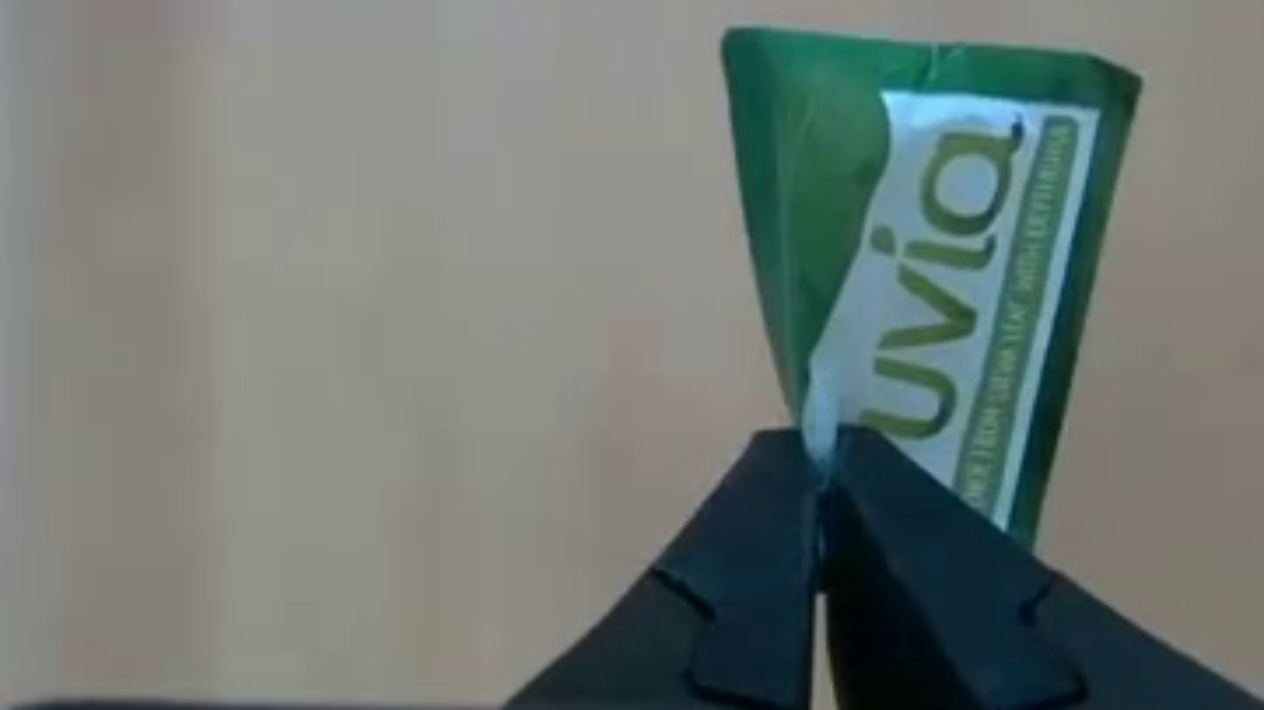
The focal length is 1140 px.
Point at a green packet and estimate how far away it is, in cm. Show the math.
Position in the image: (926, 152)
Endpoints: (745, 227), (1083, 305)
Apparent size = √((1083 - 745)² + (305 - 227)²) = 347 px
Actual size ≈ 3.2 cm
Distance = focal length · actual size / apparent size = 1140 · 3.2 / 347 = 10.5 cm
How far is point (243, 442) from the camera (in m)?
0.188
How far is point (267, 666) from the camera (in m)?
0.181
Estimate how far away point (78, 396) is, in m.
0.198
